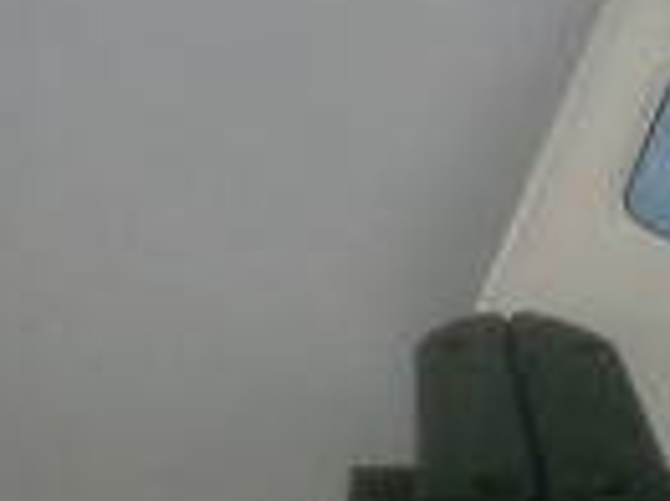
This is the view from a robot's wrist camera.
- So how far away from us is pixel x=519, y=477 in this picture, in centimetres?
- Estimated at 7.7 cm.
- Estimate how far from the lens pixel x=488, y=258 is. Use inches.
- 5.9 in from the camera.
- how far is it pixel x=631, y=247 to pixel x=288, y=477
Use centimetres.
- Around 5.5 cm, point to point.
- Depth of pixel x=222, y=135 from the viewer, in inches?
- Estimated at 6.2 in.
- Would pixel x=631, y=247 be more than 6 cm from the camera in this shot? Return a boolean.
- true
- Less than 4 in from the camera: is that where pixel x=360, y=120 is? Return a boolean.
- false
